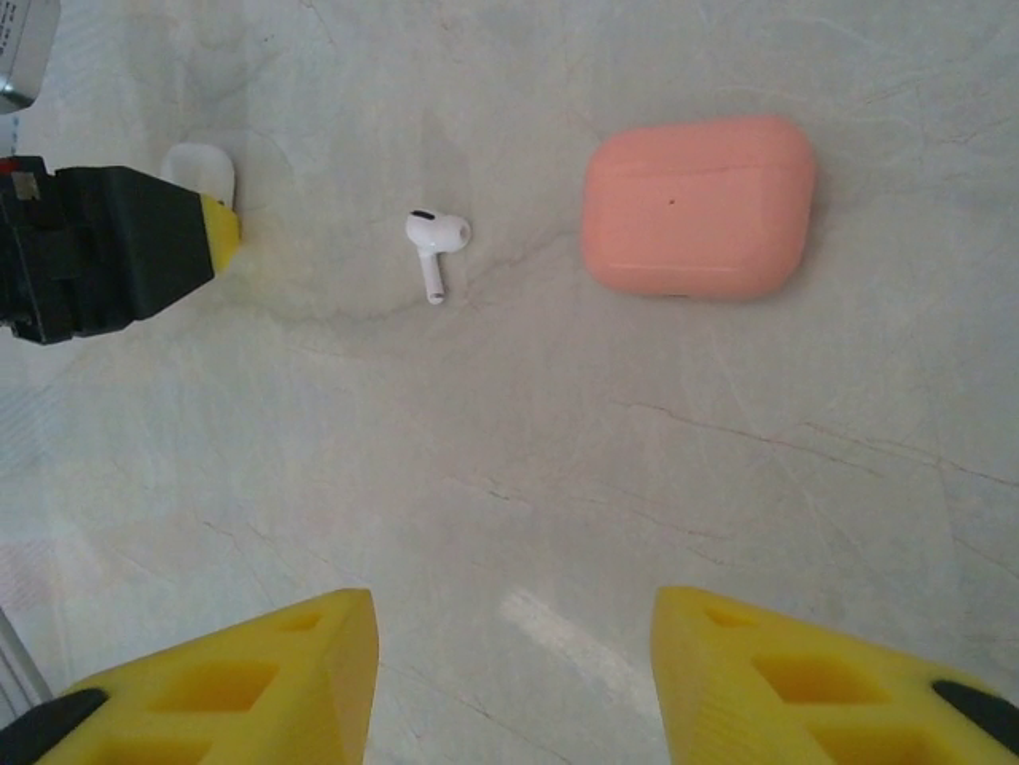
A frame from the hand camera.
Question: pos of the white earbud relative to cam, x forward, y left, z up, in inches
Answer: (8.5, 0.9, 2.0)

